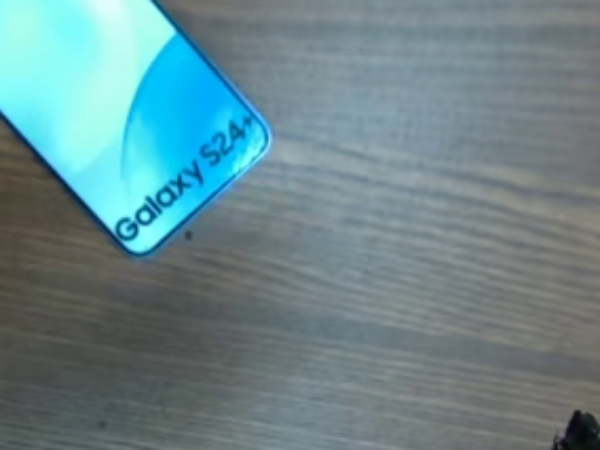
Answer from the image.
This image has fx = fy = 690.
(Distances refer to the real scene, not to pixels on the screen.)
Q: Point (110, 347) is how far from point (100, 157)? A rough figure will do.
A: 3 inches
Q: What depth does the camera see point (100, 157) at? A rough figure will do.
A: 10 inches
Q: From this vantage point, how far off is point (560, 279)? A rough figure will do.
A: 12 inches
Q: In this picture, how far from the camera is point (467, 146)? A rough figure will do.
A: 11 inches
